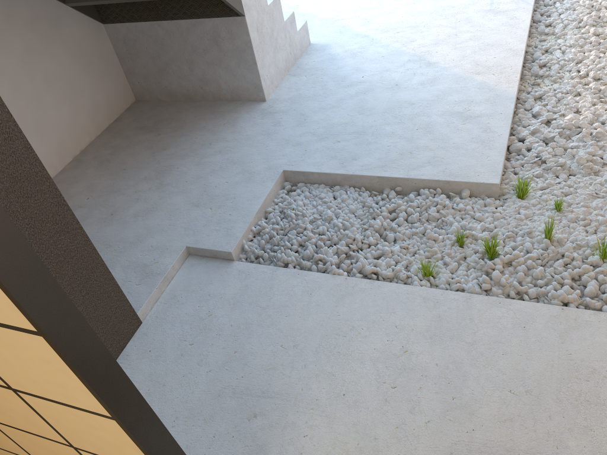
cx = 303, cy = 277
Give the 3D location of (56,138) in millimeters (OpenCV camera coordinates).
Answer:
(-1640, -915, 3469)

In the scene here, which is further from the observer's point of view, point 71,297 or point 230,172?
point 230,172

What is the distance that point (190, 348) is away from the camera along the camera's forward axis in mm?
2311

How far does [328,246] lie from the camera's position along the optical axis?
104 inches

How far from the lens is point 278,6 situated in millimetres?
3674

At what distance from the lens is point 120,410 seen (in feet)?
3.03

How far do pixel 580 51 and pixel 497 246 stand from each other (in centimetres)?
205

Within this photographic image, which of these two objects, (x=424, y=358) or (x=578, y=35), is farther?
(x=578, y=35)

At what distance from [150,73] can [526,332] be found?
3.21 metres

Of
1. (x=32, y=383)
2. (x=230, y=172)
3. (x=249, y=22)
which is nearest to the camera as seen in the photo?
(x=32, y=383)

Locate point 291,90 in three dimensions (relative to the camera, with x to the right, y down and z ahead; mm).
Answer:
(-87, -1330, 3741)

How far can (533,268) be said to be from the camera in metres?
2.28

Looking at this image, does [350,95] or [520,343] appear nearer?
[520,343]

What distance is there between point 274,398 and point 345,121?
6.46 feet

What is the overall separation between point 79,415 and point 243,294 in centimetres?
146

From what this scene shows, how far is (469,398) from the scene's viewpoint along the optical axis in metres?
1.91

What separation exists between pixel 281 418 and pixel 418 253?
1.03 m

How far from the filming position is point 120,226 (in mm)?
2953

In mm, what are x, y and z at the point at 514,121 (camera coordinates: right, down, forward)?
(1257, -924, 3113)

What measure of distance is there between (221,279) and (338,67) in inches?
83.9

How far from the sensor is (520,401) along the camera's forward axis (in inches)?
73.3

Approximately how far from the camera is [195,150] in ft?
11.1

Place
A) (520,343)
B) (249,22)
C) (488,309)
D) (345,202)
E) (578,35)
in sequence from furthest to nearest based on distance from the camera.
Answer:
(578,35)
(249,22)
(345,202)
(488,309)
(520,343)
